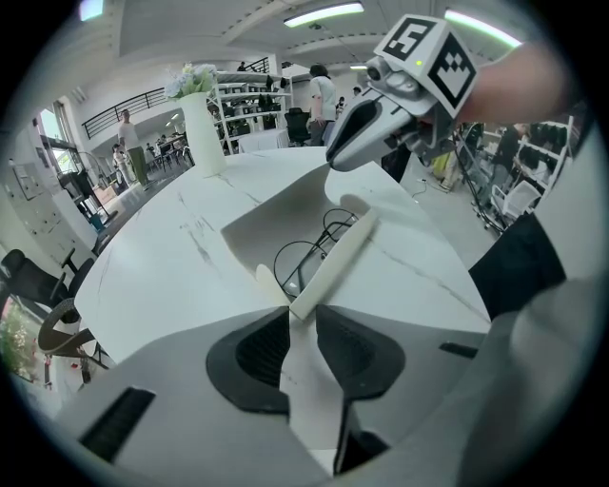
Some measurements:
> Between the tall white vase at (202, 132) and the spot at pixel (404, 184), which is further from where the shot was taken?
The spot at pixel (404, 184) sits farther back.
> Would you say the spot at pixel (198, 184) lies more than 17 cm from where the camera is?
Yes
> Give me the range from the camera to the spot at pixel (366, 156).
Looks like 13.6 cm.
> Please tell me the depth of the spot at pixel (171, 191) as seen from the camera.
The camera is 33.7 cm from the spot at pixel (171, 191).
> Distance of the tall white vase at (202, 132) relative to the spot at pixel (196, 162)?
Estimated: 9.0 cm.
